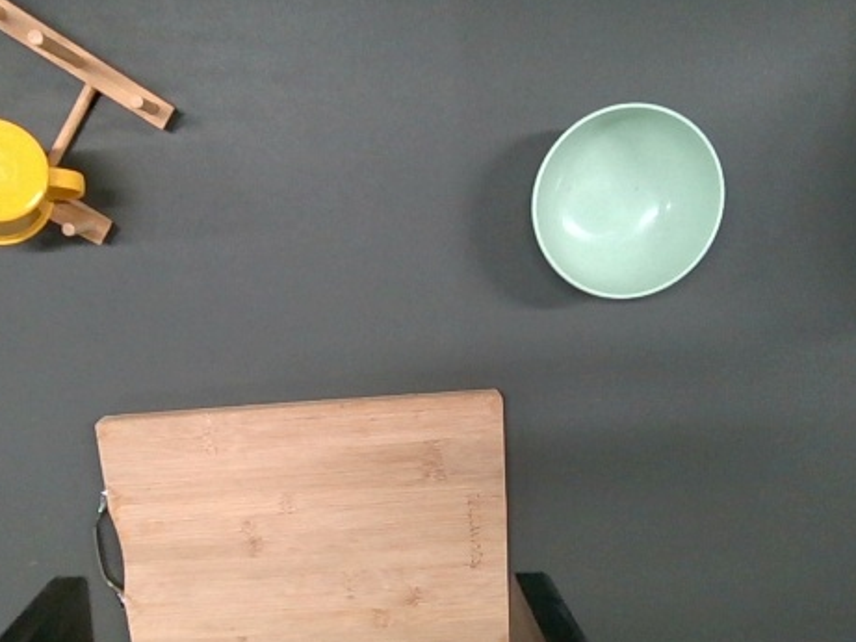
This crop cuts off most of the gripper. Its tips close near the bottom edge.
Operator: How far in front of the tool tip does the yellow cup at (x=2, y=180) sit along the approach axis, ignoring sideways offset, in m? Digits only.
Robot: 0.304
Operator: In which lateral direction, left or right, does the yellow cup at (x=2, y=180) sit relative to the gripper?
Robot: left
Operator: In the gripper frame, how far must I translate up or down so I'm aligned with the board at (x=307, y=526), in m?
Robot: down 0.123
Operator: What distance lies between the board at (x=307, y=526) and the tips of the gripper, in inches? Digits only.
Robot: 17.6
